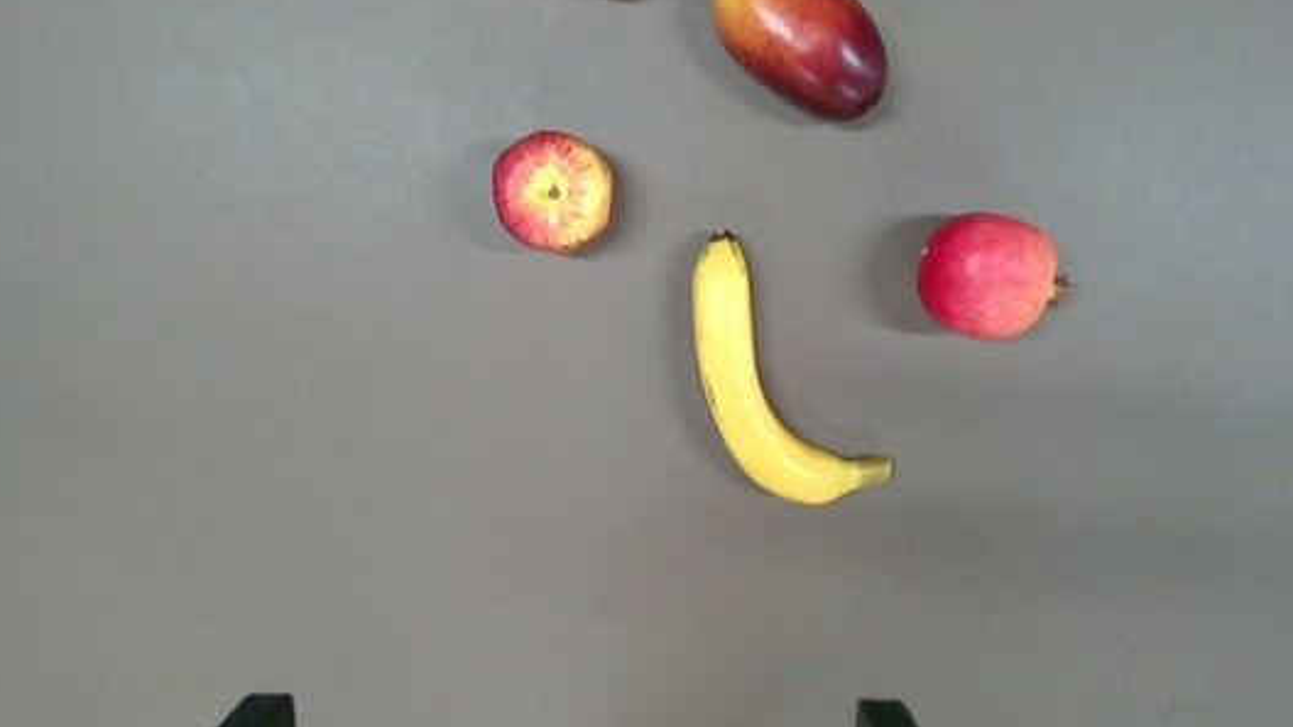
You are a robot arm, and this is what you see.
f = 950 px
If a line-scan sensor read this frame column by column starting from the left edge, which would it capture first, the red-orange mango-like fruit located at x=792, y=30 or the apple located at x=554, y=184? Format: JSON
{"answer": "the apple"}
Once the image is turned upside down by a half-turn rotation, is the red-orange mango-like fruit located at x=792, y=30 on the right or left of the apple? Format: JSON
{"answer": "left"}
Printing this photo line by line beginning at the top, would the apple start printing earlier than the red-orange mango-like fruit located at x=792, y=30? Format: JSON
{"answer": "no"}
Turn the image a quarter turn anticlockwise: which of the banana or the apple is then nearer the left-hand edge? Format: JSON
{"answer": "the apple"}
